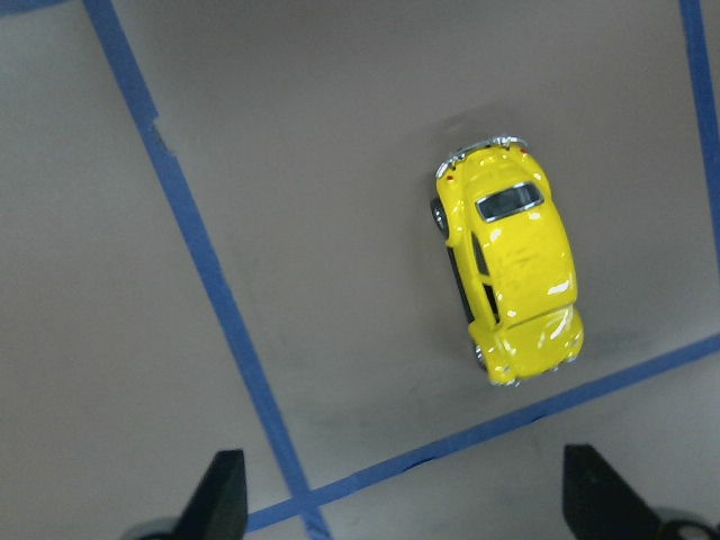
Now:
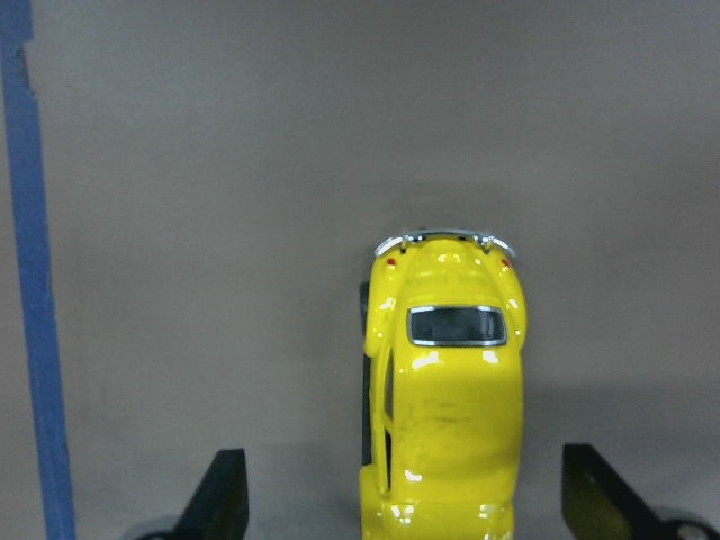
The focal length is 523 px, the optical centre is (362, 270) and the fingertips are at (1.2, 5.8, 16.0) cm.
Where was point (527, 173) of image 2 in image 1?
[516, 87]
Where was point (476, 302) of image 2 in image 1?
[514, 182]
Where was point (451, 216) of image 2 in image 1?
[475, 134]
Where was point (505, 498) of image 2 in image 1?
[574, 299]
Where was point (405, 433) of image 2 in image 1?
[500, 278]
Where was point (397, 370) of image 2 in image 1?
[482, 242]
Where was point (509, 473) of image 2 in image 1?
[571, 280]
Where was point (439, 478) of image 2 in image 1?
[530, 298]
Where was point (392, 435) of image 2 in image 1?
[491, 285]
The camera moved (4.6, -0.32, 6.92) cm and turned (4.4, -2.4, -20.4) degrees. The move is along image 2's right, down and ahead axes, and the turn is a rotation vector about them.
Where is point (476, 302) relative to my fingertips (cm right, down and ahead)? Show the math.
In image 1: (514, 182)
Lens distortion: small
Without the rotation = (514, 182) rotated by (-4.4, 2.4, 20.4) degrees = (551, 284)
Disparity in x = 551 - 476 = 75 px
Pixels from centre = 551 - 362 = 189 px
Depth = (focal length * move right - pixels from centre * move ahead) / disparity = (523 * 4.6 - 189 * 6.92) / 75 = (2405.8 - 1307.88) / 75 = 1097.92 / 75 = 14.6 cm
Right of the camera = (x - centre x) * depth / focal length = (476 - 362) * 14.6 / 523 = 3.2 cm
Down from the camera = (y - centre y) * depth / focal length = (302 - 270) * 14.6 / 523 = 0.9 cm
Offset = (right, down, depth) - fingertips = (3.2, 0.9, 14.6) - (1.2, 5.8, 16.0) = (2.0, -4.9, -1.4) cm
Between the fingers? no
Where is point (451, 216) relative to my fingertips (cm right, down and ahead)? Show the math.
In image 1: (475, 134)
Lens distortion: small
Without the rotation = (475, 134) rotated by (-4.4, 2.4, 20.4) degrees = (529, 225)
Disparity in x = 529 - 451 = 78 px
Pixels from centre = 529 - 362 = 167 px
Depth = (focal length * move right - pixels from centre * move ahead) / disparity = (523 * 4.6 - 167 * 6.92) / 78 = (2405.8 - 1155.64) / 78 = 1250.16 / 78 = 16.0 cm
Right of the camera = (x - centre x) * depth / focal length = (451 - 362) * 16.0 / 523 = 2.7 cm
Down from the camera = (y - centre y) * depth / focal length = (216 - 270) * 16.0 / 523 = -1.7 cm
Offset = (right, down, depth) - fingertips = (2.7, -1.7, 16.0) - (1.2, 5.8, 16.0) = (1.5, -7.5, 0.0) cm
Between the fingers? no
